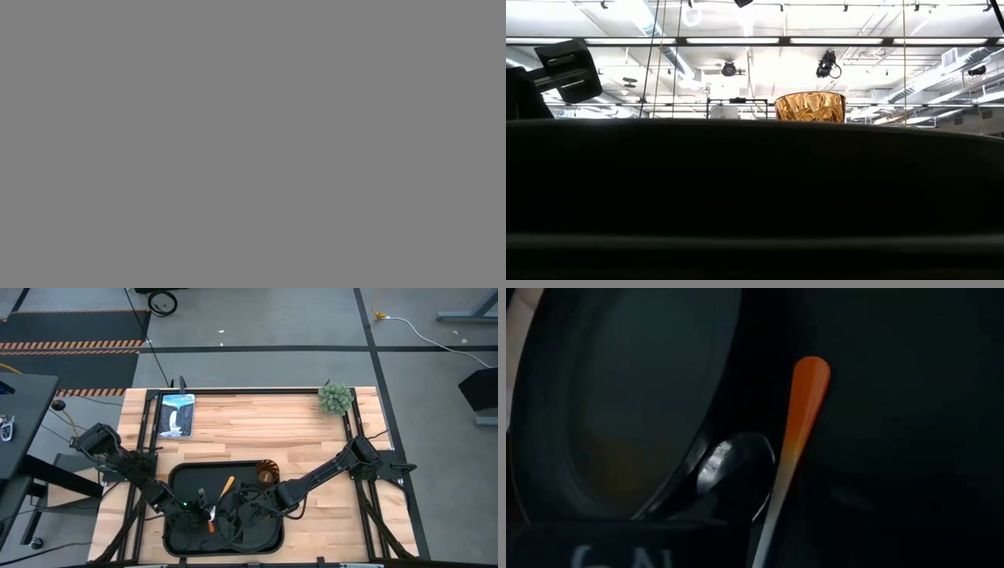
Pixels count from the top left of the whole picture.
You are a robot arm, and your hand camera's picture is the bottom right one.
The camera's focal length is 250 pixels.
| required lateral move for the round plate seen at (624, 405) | left |
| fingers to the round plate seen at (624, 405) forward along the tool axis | 8 cm |
